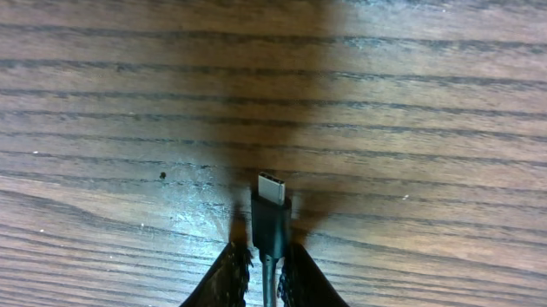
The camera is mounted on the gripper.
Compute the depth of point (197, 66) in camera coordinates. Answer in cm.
Point (197, 66) sits about 6.9 cm away.
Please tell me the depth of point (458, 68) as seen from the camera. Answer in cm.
Point (458, 68) sits about 6.9 cm away.
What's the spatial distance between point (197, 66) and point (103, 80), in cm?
Around 2.4 cm, point to point.
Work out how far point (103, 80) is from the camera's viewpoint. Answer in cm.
The depth is 7.0 cm.
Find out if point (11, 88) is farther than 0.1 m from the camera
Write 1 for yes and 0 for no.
0
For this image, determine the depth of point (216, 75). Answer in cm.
It's about 7.0 cm away.
